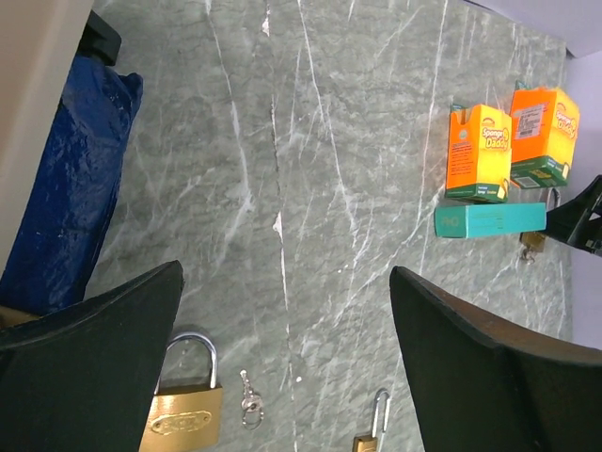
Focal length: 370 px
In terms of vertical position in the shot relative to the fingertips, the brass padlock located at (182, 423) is further down.
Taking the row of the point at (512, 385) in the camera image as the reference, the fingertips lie above it.
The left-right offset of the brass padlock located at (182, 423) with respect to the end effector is 0.092 meters to the left.
